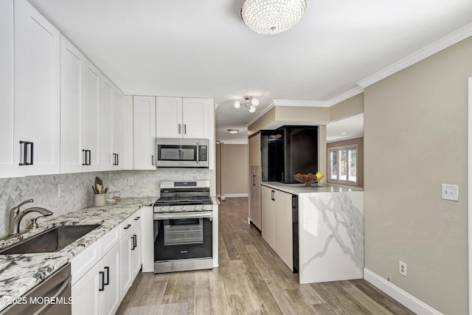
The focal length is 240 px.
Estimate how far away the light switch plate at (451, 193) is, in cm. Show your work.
Endpoints: (450, 184), (450, 200)
Real span ≈ 12.8 cm
Span in pixels = 200 − 184 = 16 px
Distance from the camera = focal length × real span ÷ span in pixels = 240 × 12.8 ÷ 16 = 192.0 cm
